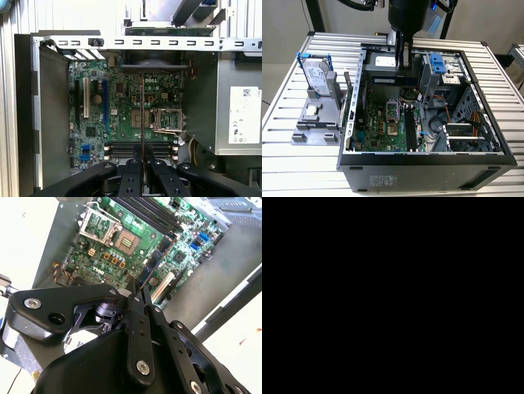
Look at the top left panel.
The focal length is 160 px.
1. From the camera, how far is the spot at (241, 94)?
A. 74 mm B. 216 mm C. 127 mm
B.
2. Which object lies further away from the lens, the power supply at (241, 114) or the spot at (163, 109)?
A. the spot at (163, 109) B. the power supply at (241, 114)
A.
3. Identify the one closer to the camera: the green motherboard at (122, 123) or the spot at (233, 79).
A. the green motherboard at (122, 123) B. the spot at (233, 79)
B.
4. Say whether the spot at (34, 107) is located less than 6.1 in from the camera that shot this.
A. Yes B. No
B.
